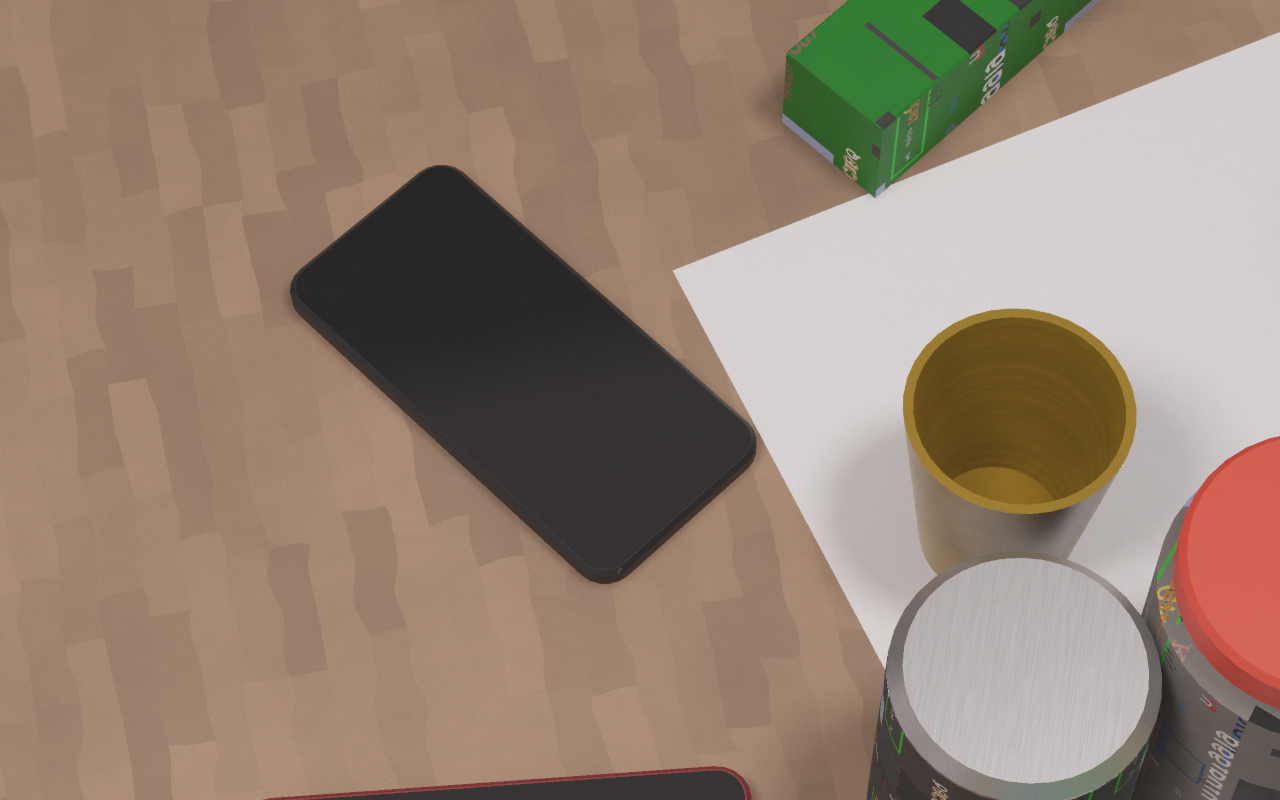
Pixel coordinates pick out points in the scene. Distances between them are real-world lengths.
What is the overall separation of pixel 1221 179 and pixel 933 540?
0.18 metres

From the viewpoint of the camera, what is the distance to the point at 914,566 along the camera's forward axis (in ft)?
3.45

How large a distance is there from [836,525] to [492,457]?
109 millimetres

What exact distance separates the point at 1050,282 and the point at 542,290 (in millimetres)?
164

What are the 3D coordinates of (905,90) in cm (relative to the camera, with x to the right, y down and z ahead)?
(8.4, -9.8, 108.5)

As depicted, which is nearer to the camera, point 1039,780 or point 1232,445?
point 1039,780

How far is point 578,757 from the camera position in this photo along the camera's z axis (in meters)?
1.02

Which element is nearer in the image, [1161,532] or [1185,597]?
[1185,597]

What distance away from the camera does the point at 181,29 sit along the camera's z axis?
1.15 meters

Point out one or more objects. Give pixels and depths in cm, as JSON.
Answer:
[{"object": "can", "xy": [1016, 686], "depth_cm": 91.3}]

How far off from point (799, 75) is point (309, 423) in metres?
0.19

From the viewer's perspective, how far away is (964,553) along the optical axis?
1014mm

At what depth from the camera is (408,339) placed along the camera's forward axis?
1.08 meters

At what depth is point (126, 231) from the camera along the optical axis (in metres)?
1.11

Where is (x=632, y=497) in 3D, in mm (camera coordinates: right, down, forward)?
(-2, 30, 1054)

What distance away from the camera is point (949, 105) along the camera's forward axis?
1109mm

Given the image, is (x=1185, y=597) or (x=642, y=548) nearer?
(x=1185, y=597)

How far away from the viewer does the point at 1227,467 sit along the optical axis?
3.010 ft
